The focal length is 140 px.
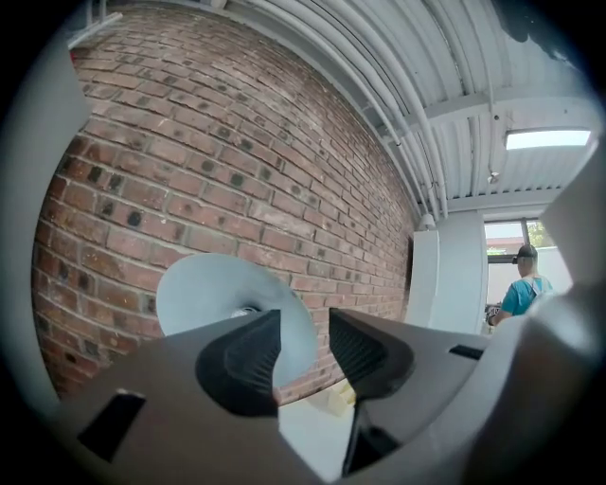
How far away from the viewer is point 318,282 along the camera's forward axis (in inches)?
19.97

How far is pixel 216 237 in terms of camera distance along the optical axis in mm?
308

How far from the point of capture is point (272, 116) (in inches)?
15.64

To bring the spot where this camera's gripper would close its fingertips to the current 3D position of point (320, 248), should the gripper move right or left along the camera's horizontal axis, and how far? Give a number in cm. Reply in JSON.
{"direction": "right", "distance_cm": 5.2}

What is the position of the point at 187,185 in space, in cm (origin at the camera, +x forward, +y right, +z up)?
(26.3, -26.9, 13.1)

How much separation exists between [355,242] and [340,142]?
519 millimetres

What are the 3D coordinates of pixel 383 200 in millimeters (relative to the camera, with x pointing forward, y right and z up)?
(933, 576, 302)

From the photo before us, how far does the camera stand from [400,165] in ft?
4.439

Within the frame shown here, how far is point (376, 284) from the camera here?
0.815 metres

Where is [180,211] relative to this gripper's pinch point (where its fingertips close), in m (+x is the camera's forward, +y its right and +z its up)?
(0.147, -0.283, 0.121)

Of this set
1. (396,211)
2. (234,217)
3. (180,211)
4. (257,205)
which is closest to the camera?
(180,211)

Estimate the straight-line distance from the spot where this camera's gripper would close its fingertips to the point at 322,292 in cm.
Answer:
43.5

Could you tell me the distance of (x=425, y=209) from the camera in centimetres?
179.9

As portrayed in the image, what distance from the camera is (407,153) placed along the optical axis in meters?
1.111

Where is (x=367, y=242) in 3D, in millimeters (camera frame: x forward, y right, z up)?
(748, 351, 1)

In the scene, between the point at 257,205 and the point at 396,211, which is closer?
the point at 257,205

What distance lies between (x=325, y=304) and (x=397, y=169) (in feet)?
5.271

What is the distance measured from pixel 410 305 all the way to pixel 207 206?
170.9cm

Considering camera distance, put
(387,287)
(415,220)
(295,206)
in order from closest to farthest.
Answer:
(295,206)
(387,287)
(415,220)

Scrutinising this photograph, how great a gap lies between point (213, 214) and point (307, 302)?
0.393 m

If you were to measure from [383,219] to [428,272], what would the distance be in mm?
823

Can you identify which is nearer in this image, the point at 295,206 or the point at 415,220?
the point at 295,206

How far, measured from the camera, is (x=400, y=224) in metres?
1.171

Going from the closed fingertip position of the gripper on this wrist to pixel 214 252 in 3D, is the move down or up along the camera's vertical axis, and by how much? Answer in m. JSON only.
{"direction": "up", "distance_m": 0.029}

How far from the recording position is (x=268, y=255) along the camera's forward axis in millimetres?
391

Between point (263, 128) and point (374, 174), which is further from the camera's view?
point (374, 174)

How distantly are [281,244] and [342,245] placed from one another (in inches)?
11.52
